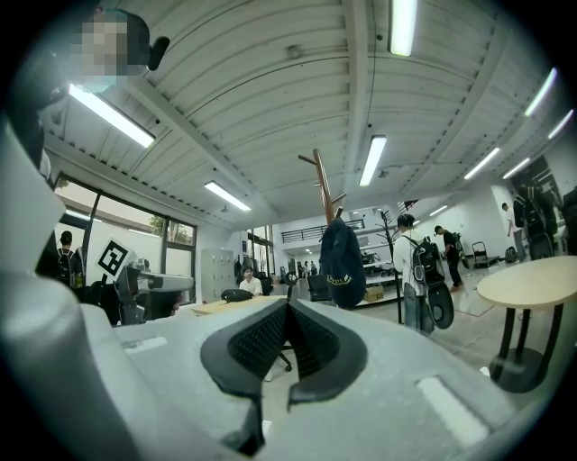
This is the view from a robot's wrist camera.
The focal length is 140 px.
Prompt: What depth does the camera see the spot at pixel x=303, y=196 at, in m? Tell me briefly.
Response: It's about 3.41 metres away.

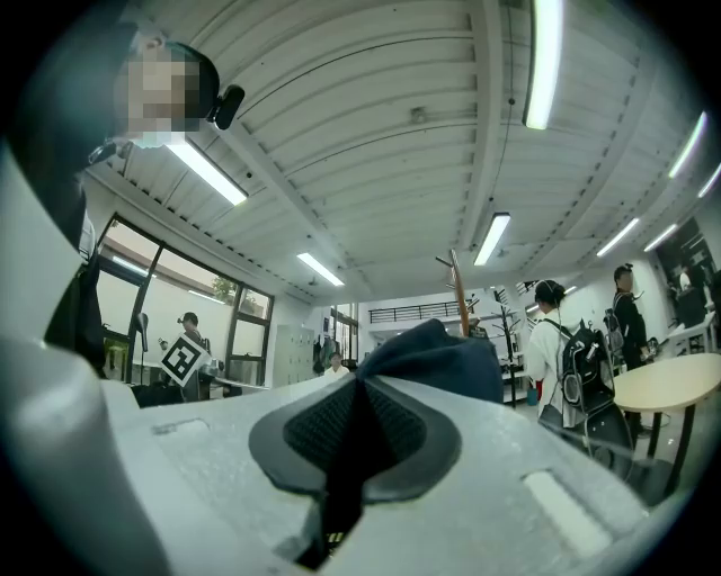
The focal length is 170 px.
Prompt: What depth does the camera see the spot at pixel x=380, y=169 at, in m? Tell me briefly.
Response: It's about 1.47 metres away.

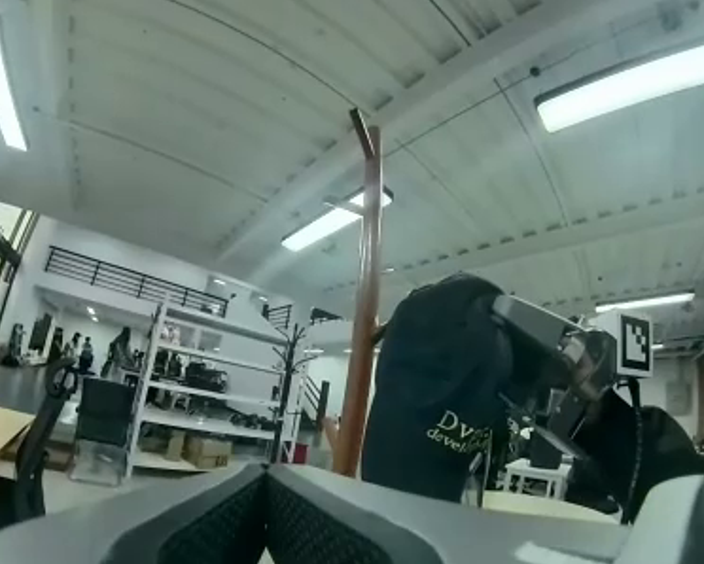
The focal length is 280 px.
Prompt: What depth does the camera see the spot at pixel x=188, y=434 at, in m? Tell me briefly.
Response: It's about 2.45 metres away.

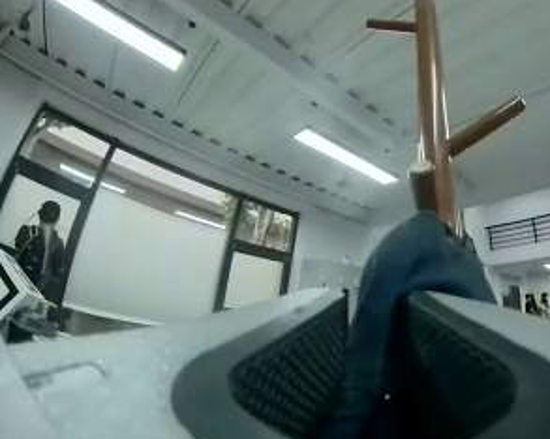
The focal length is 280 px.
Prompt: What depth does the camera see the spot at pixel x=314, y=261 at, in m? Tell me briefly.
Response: It's about 3.74 metres away.

